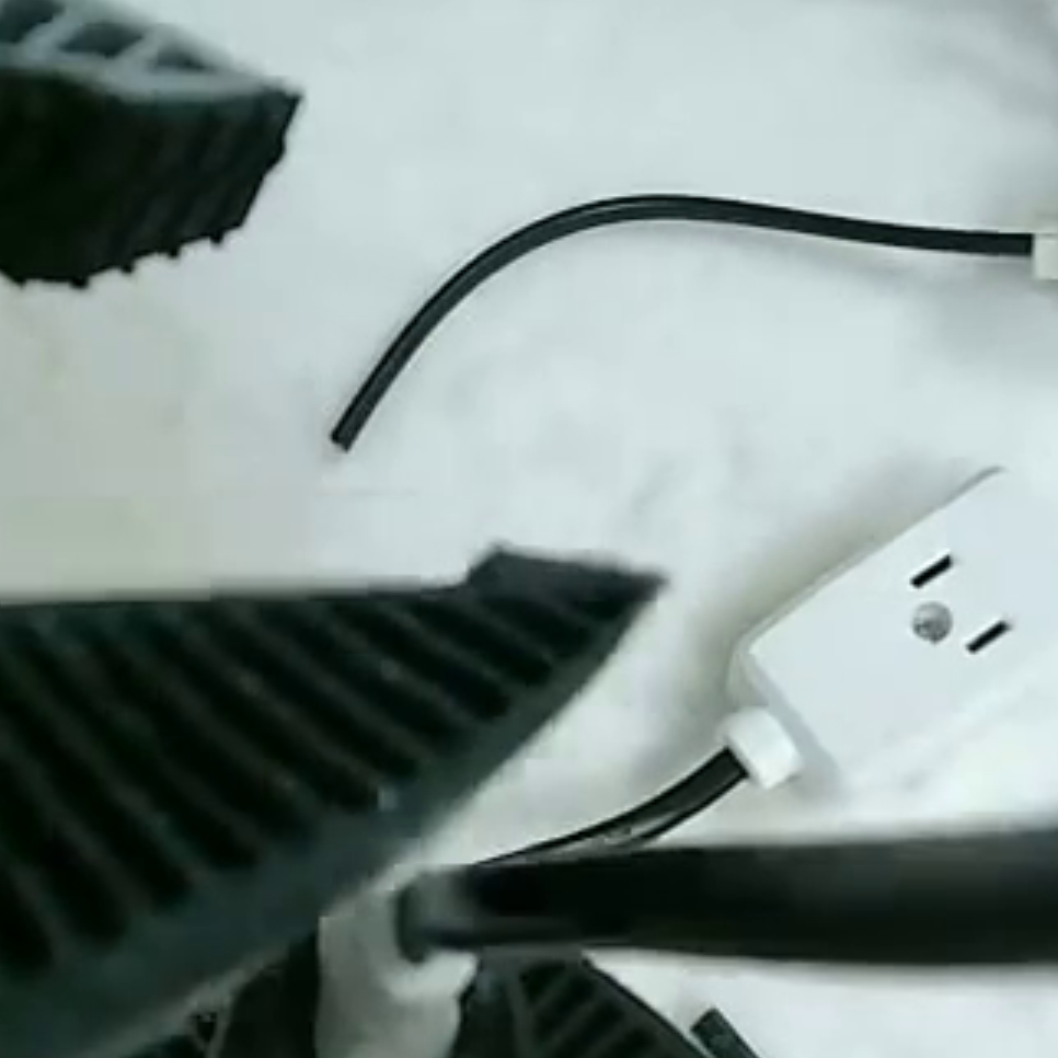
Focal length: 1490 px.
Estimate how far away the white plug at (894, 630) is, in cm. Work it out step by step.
Actual size: about 2.9 cm
Edge pixels: (851, 565), (962, 731)
Size in the image = sqrt((962 - 851)^2 + (731 - 565)^2) = 200 px
Depth = focal length * actual size / size in the image = 1490 * 2.9 / 200 = 21.6 cm
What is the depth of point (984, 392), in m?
0.243
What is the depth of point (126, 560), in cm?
25.8
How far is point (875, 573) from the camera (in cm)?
21.9
